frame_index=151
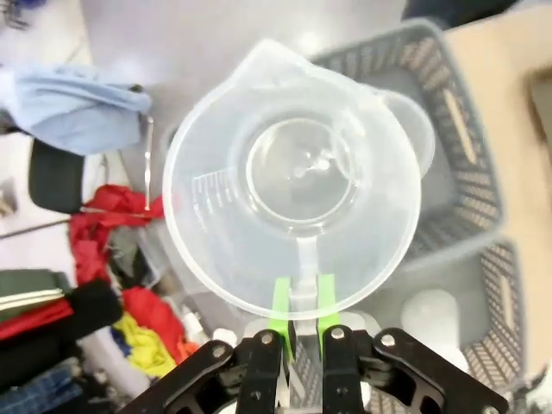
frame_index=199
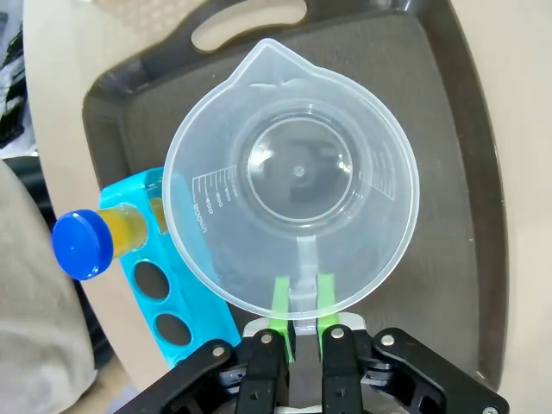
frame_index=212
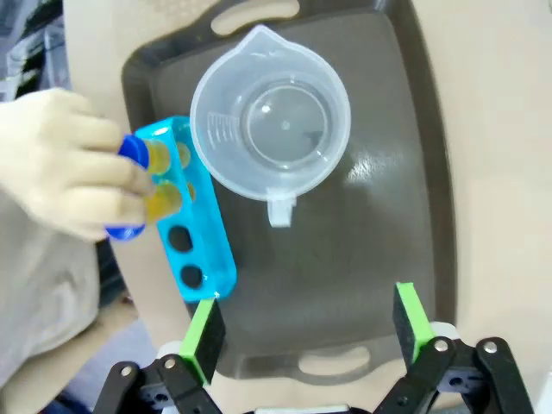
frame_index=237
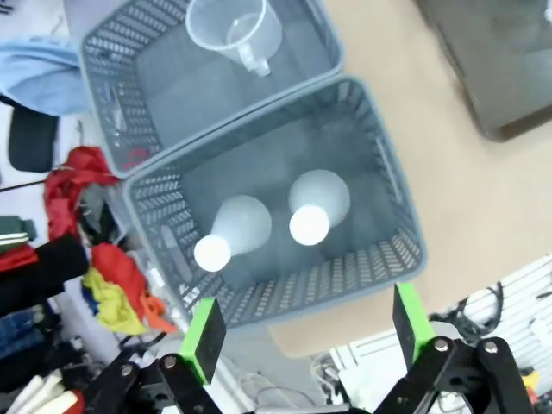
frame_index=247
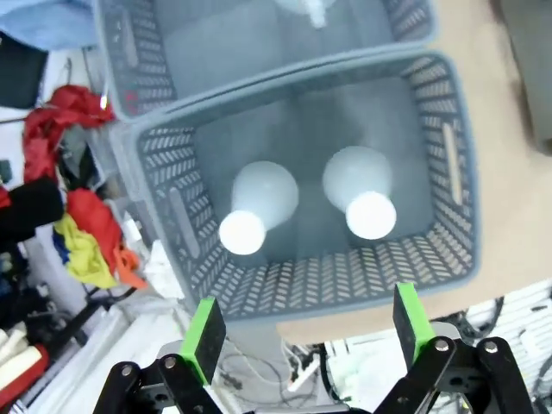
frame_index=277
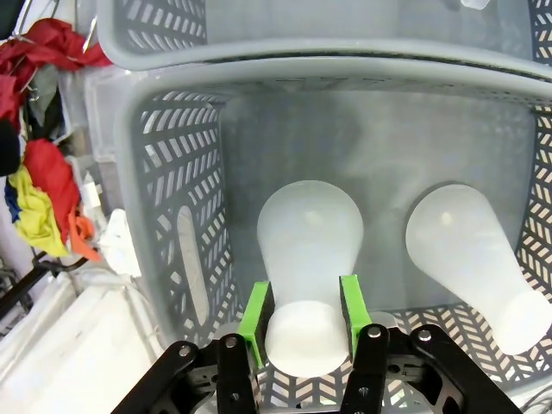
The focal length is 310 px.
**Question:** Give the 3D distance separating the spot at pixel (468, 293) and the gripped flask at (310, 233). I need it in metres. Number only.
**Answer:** 0.11

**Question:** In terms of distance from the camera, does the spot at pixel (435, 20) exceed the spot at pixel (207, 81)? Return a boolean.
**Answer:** True

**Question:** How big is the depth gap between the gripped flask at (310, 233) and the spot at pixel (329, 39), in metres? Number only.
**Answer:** 0.09

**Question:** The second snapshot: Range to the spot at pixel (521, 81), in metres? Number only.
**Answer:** 0.19

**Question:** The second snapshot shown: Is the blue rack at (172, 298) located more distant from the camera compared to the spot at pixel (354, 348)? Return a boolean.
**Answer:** True

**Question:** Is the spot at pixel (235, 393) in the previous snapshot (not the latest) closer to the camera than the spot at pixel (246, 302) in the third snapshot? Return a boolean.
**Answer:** False

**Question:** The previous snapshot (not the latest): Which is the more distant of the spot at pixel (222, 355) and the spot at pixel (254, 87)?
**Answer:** spot at pixel (222, 355)

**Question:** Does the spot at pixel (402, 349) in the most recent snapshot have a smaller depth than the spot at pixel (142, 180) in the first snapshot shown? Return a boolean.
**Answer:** True

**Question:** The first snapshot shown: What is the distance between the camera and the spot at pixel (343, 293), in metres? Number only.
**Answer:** 0.12

